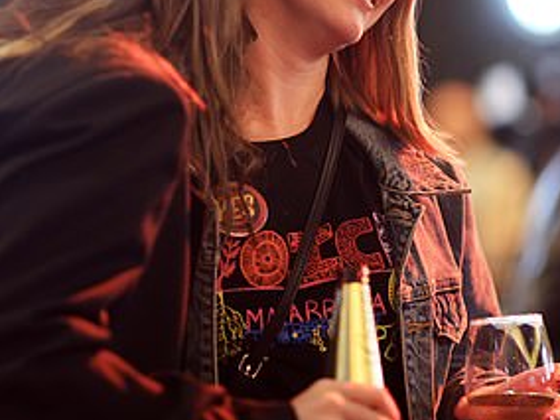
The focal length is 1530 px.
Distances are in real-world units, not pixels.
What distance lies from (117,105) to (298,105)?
0.63m

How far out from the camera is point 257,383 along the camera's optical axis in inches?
80.1

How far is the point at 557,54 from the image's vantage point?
9.44 meters

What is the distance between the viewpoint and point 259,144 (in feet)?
7.11

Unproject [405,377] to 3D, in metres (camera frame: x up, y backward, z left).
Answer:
(-0.23, -2.10, -0.17)

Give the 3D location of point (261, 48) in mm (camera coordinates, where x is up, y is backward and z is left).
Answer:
(234, -2205, 27)

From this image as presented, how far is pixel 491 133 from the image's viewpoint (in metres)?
7.95

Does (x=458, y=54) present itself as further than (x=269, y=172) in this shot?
Yes

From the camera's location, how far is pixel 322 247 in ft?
6.93

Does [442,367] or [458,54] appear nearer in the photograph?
[442,367]

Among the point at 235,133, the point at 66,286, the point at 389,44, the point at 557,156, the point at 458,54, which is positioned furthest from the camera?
the point at 458,54

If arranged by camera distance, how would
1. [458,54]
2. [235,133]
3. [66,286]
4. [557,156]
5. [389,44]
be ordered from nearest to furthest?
[66,286] → [235,133] → [389,44] → [557,156] → [458,54]

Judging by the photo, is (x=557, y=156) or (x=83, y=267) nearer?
(x=83, y=267)

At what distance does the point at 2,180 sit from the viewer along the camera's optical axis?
5.40 ft

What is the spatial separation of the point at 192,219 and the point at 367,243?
0.29 metres

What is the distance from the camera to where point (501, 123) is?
27.0ft

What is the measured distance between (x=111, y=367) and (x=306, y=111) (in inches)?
28.6

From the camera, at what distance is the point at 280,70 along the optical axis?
2.21m

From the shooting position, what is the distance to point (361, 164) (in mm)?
2222

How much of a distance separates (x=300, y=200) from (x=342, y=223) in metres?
0.07

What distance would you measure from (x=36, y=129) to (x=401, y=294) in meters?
0.67

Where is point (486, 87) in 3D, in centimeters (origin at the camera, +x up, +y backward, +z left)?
(80, -1001, -135)

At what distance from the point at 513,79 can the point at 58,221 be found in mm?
8486
